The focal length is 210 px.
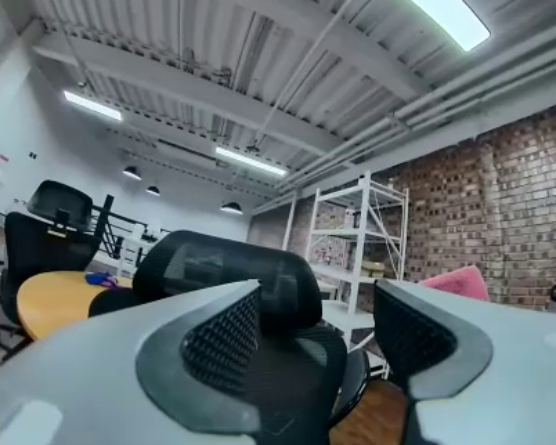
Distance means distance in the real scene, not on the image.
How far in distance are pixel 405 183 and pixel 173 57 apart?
10.272ft

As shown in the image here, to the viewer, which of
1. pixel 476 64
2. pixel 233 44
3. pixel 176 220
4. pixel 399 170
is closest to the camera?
pixel 476 64

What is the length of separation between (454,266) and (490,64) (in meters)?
1.600

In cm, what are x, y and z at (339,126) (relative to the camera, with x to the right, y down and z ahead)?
(84.9, -135.6, 263.6)

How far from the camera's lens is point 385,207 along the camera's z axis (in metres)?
2.203

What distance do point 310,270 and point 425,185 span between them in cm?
194.4

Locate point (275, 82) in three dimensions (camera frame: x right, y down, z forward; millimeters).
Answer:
(-77, -1623, 2098)

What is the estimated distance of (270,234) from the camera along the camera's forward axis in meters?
5.402

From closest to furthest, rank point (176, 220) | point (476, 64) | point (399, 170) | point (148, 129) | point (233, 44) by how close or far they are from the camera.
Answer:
1. point (476, 64)
2. point (233, 44)
3. point (399, 170)
4. point (148, 129)
5. point (176, 220)

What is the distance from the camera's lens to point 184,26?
150.8cm

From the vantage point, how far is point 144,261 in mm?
355

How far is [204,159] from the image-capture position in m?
4.408

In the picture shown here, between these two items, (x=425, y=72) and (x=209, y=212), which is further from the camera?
(x=209, y=212)

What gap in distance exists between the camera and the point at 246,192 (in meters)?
5.277

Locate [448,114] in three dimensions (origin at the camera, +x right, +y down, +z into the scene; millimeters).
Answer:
(1482, -914, 1273)

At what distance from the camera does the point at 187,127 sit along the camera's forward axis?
3.802 metres

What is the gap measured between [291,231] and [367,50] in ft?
12.691

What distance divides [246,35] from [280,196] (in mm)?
3948

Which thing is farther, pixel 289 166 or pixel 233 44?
pixel 289 166

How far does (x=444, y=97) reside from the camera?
4.235 ft

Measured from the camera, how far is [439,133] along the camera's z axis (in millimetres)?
1597

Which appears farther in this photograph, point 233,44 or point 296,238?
point 296,238

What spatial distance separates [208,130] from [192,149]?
0.739m
